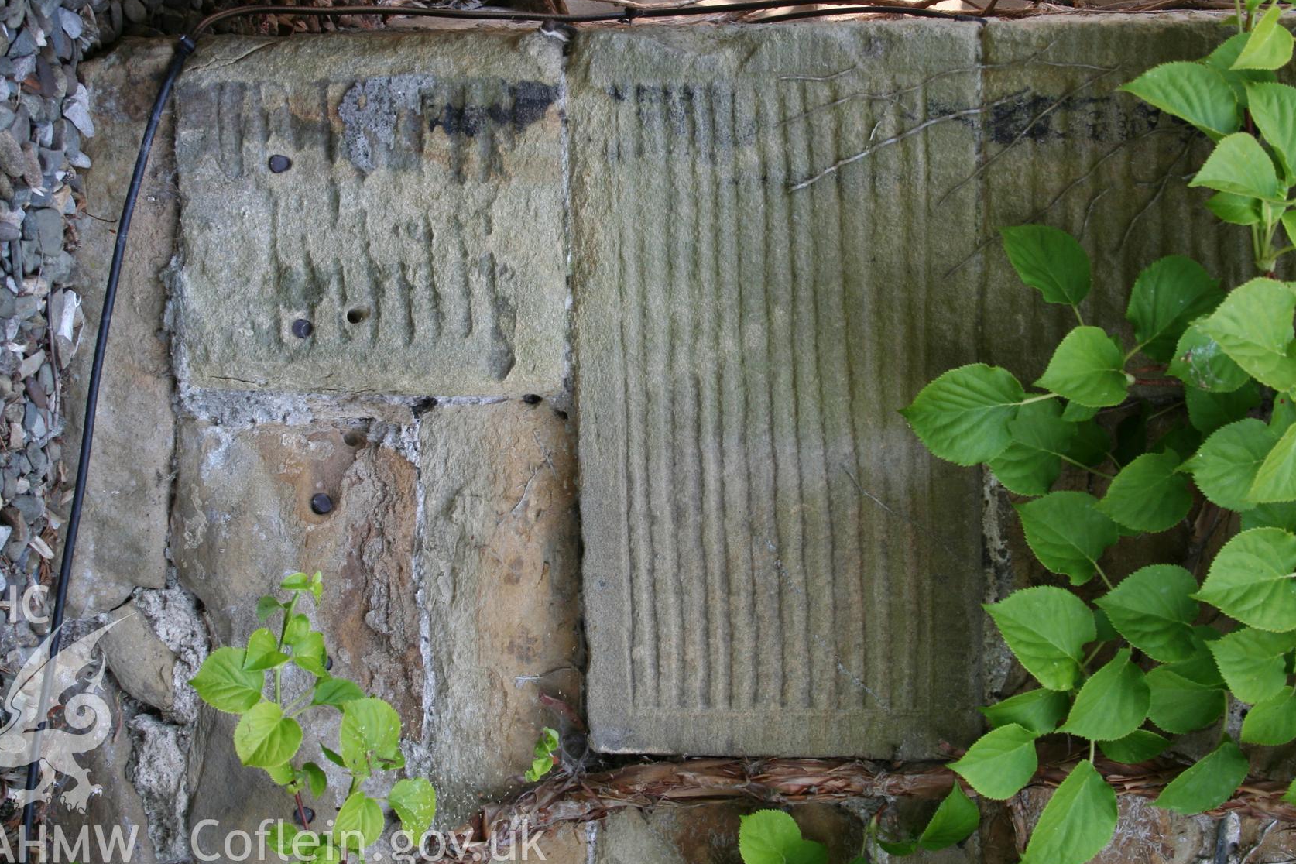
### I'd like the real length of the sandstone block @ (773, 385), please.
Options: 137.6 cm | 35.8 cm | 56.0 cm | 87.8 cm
56.0 cm

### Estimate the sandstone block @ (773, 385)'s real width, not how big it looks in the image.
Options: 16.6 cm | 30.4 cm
30.4 cm

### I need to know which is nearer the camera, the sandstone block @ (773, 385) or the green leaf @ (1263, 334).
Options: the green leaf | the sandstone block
the green leaf

